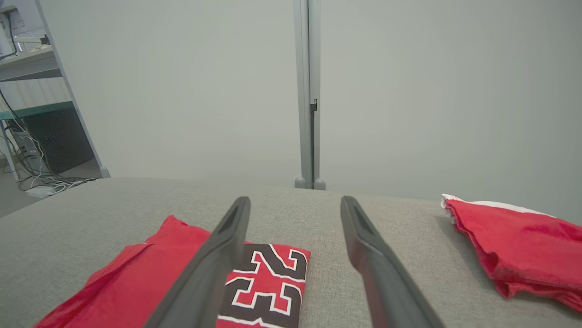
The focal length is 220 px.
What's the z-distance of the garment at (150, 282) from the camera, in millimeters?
203 millimetres
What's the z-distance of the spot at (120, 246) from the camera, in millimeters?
297 millimetres
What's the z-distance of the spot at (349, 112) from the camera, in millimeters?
655 millimetres
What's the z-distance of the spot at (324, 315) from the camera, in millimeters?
196 millimetres
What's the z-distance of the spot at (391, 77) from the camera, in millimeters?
590 millimetres
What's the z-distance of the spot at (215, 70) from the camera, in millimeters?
715 millimetres
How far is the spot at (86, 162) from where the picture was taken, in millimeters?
1725 millimetres
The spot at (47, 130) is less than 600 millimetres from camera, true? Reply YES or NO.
NO
